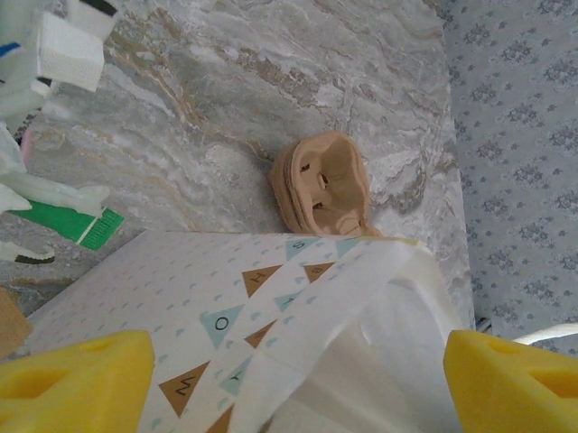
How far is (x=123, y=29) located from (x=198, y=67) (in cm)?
7.2

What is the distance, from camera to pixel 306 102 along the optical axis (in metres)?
0.45

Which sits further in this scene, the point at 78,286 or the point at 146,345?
the point at 78,286

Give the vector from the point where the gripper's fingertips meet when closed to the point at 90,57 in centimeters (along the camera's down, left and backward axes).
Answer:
(-8.2, 6.0, -0.9)

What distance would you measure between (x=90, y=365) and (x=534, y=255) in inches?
32.00

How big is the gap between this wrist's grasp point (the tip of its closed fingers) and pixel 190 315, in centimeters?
7.5

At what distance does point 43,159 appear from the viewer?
27.1 cm

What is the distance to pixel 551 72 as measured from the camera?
0.62m

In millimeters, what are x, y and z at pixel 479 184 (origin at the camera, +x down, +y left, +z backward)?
(-70, -396, -752)

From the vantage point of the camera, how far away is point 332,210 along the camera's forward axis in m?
0.40

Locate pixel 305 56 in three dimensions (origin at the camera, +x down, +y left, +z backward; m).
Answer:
(-0.204, -0.016, -0.447)

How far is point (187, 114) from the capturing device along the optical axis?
0.35 meters

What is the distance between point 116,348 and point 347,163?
34.3 cm

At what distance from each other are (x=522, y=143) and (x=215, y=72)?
1.999 ft

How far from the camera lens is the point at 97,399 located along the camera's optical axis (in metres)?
0.07

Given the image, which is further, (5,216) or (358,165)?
(358,165)

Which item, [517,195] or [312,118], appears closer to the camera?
[312,118]

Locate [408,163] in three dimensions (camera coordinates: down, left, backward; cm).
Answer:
(-8.8, -19.1, -58.7)

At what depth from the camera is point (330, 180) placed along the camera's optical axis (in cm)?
41.1

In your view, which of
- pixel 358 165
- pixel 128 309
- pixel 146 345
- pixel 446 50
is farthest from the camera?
pixel 446 50

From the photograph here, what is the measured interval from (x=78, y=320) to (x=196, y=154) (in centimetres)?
19.0

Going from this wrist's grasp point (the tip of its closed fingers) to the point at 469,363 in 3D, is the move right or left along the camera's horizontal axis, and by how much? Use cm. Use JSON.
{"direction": "right", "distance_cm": 3.9}

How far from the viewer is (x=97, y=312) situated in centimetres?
20.6

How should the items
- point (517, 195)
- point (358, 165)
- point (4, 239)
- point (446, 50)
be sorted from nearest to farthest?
point (4, 239) → point (358, 165) → point (517, 195) → point (446, 50)

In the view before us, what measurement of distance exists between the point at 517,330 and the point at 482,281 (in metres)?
0.12

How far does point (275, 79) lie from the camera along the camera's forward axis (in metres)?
0.42

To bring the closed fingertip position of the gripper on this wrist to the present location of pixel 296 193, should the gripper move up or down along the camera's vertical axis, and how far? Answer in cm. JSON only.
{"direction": "up", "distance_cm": 5.7}
